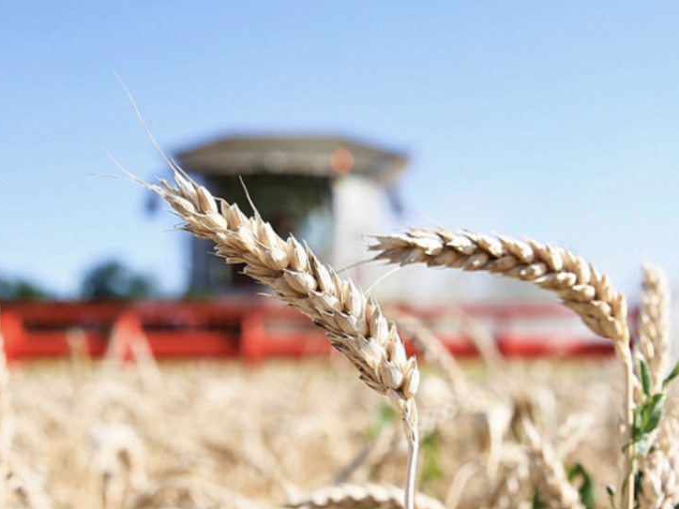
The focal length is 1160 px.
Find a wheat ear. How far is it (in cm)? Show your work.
Pixel: (516, 265)
Opposite edges: (369, 237), (626, 305)
Apparent size = √((626 − 369)² + (305 − 237)²) = 266 px
Actual size ≈ 8.2 cm
Distance from the camera = focal length × actual size / apparent size = 1160 × 8.2 / 266 = 35.8 cm
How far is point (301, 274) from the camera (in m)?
0.306
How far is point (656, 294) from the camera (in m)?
0.407
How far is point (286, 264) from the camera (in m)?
0.308
